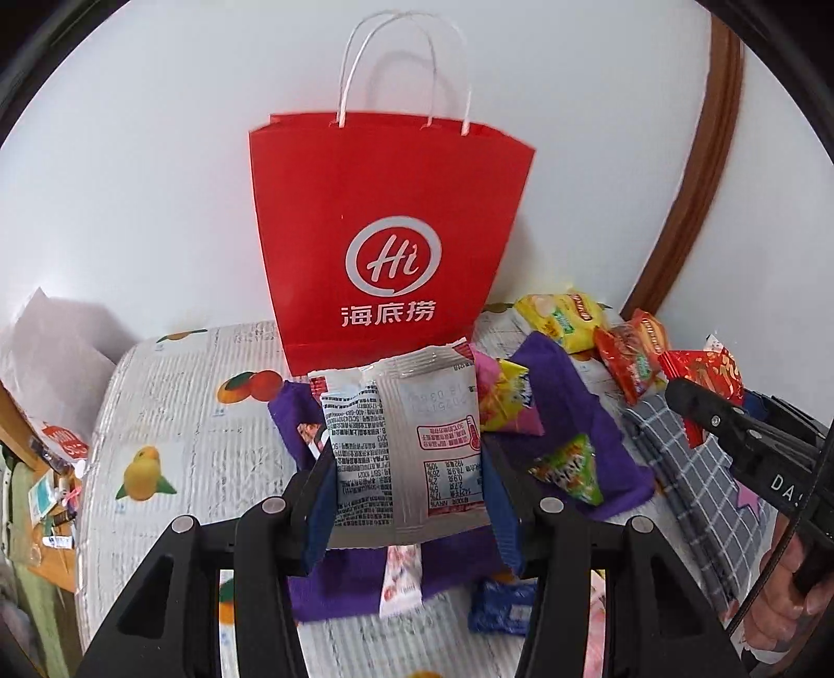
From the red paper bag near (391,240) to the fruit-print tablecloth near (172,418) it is 12.2 in.
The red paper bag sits 10.0 in from the camera.
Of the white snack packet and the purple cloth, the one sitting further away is the purple cloth.
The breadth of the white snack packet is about 2.0 in.
